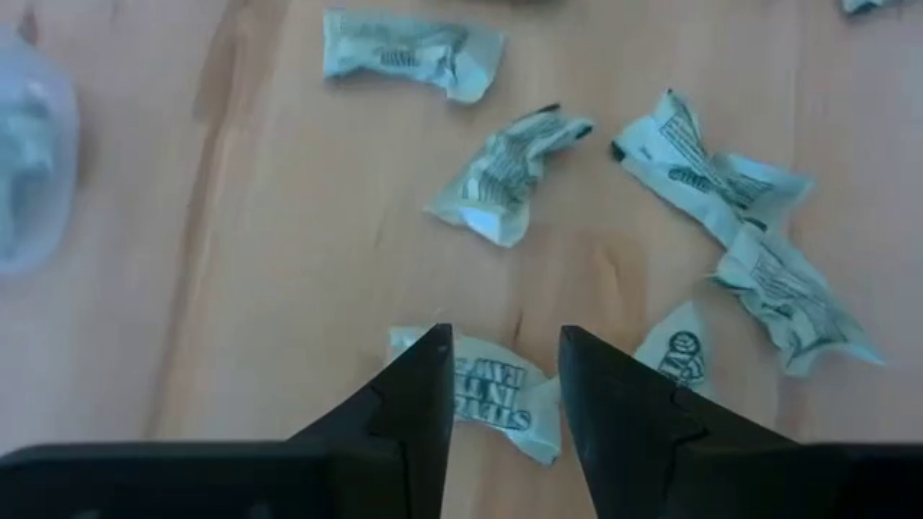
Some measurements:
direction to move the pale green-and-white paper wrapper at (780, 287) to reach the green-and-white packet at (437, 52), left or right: left
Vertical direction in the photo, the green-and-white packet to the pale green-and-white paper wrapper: down.
